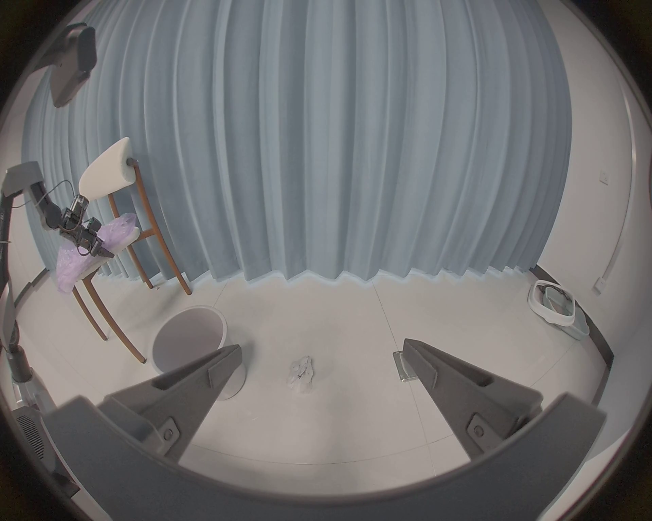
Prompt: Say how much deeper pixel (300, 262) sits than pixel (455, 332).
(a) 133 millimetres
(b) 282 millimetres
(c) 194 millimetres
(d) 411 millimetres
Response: (b) 282 millimetres

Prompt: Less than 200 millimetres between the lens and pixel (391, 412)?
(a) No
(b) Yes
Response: (a) No

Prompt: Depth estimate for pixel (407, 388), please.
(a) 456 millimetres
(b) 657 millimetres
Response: (a) 456 millimetres

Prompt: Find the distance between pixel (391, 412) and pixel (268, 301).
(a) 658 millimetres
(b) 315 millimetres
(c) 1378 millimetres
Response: (a) 658 millimetres

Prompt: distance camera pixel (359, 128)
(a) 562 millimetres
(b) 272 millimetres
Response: (a) 562 millimetres

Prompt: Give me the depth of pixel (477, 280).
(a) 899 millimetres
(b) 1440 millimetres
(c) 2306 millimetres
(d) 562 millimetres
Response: (a) 899 millimetres

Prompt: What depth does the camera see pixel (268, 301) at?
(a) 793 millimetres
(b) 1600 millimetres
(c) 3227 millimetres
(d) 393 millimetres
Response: (a) 793 millimetres

